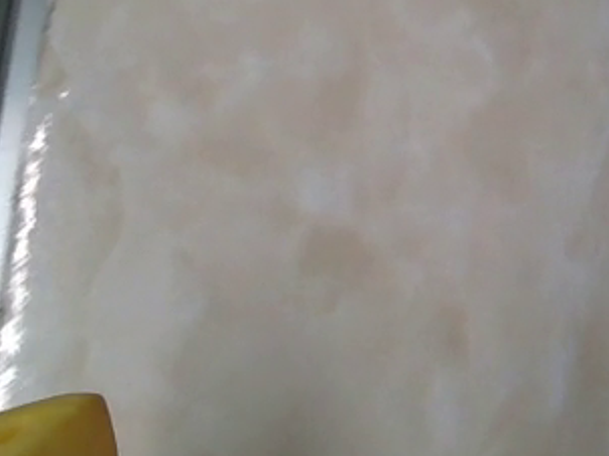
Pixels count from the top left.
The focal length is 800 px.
> Give me the depth of the spot at pixel (99, 220).
approx. 17 cm
> The spot at pixel (29, 61) is how far from the camera?
approx. 18 cm
> How far does the spot at pixel (275, 148) lie from the point of view of this shot?
approx. 17 cm
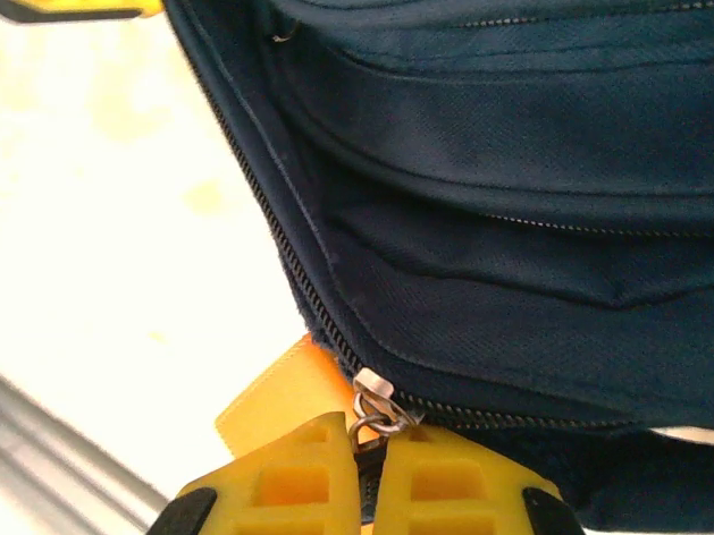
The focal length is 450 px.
> Give me the depth of the spot at pixel (203, 291).
approx. 22 cm
> The spot at pixel (123, 31) is how far from the camera?
approx. 23 cm
> How far does the spot at pixel (169, 100) lie from the point of view of this shot?
approx. 22 cm
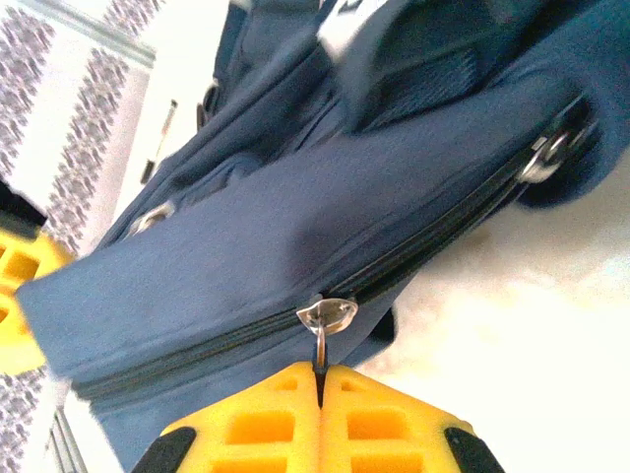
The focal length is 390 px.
> Give me the depth of the spot at pixel (71, 132).
approx. 74 cm
> The spot at pixel (269, 128) is how far from the camera?
approx. 12 cm
> How far does the spot at pixel (626, 205) lie from the point of view of this shot?
approx. 15 cm
